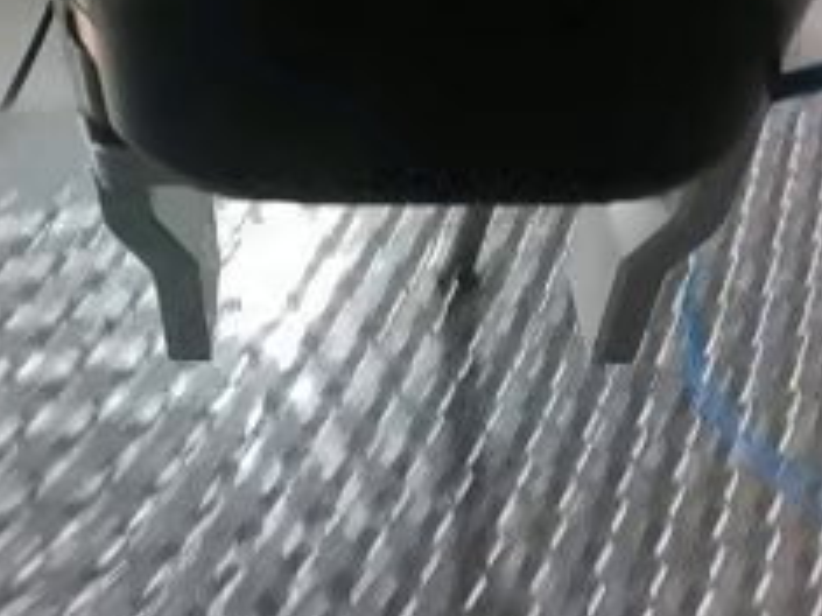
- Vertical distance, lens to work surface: 24.7 centimetres
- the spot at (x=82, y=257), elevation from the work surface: 0.0 centimetres
